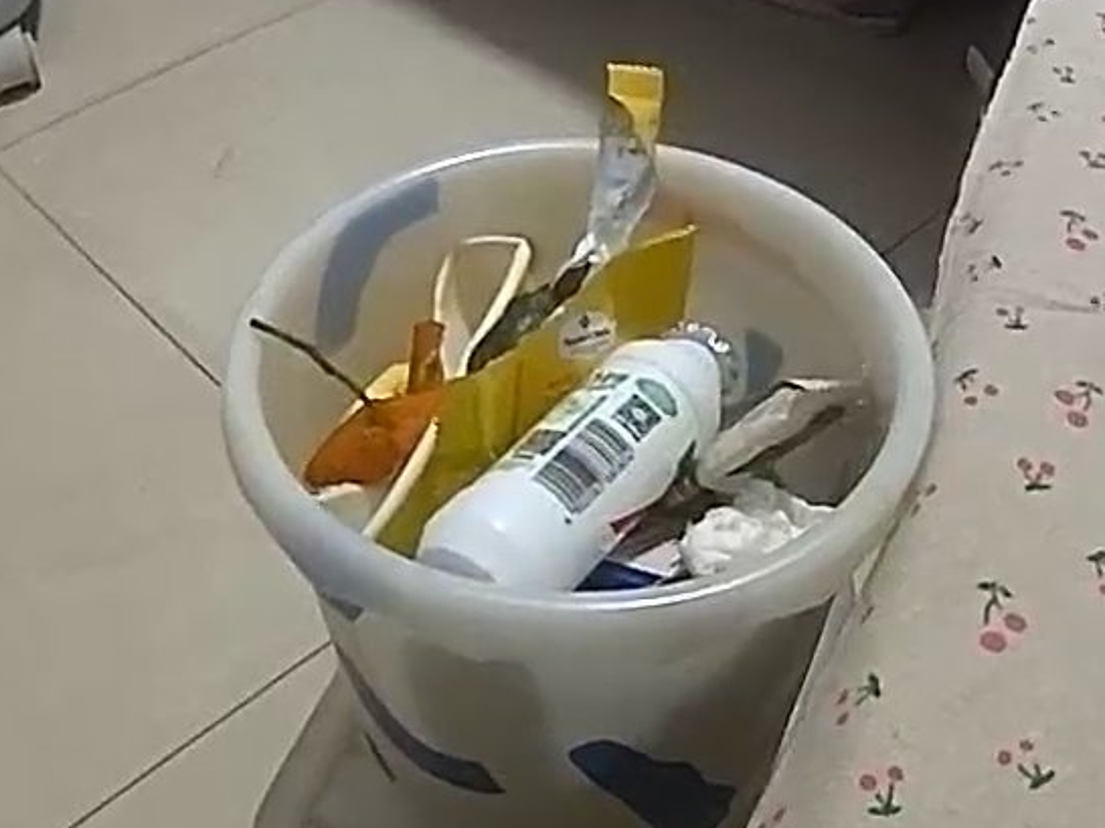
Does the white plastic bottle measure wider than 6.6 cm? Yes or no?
no
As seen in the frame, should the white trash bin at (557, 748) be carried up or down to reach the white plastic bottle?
up
